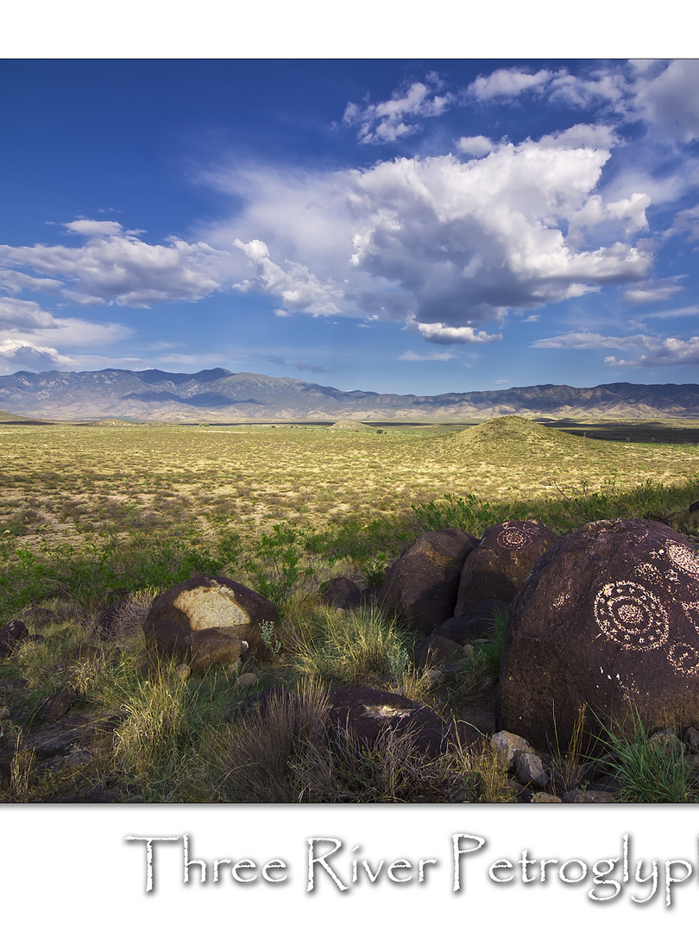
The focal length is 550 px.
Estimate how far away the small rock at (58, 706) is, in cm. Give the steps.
Opposite edges: (36, 717), (77, 696)
True span ~ 39.0 cm
Apparent span = sqrt((77 - 36)**2 + (717 - 696)**2) = 46 px
Depth = focal length * true span / apparent span = 550 * 39.0 / 46 = 466.3 cm
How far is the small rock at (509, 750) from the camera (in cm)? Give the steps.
Opposite edges: (492, 735), (512, 766)
True span ~ 20.3 cm
Apparent span = sqrt((512 - 492)**2 + (766 - 735)**2) = 37 px
Depth = focal length * true span / apparent span = 550 * 20.3 / 37 = 301.8 cm
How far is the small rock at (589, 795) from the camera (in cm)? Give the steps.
Opposite edges: (562, 796), (616, 796)
True span ~ 27.5 cm
Apparent span = 616 - 562 = 54 px
Depth = focal length * true span / apparent span = 550 * 27.5 / 54 = 280.1 cm
